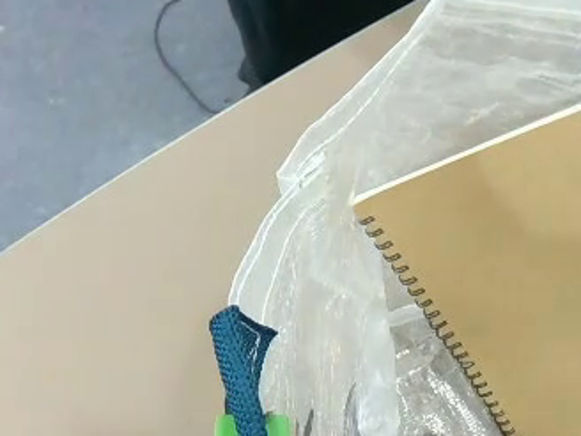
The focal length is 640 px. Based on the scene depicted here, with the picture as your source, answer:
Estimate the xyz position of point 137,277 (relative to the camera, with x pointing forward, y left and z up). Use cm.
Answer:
(41.1, 10.0, -3.8)

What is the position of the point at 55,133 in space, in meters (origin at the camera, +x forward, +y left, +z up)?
(1.495, 0.571, 0.213)

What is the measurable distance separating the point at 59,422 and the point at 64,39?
143.1cm

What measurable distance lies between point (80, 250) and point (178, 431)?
0.137 meters

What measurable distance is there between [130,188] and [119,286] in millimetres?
67

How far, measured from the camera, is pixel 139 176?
43.0 cm

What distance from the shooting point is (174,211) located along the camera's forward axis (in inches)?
16.68

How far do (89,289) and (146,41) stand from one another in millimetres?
1298

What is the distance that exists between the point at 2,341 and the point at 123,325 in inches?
3.43

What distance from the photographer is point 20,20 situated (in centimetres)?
162.6

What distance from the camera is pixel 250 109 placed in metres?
0.445

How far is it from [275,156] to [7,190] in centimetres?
121.3

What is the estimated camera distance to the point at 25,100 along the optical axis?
5.033 ft

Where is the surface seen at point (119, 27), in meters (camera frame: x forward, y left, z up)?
(1.603, 0.442, 0.507)

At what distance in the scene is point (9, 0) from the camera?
1652mm

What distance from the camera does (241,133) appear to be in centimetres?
44.0

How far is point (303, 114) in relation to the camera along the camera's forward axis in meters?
0.444

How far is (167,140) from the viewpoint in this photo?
1481 millimetres
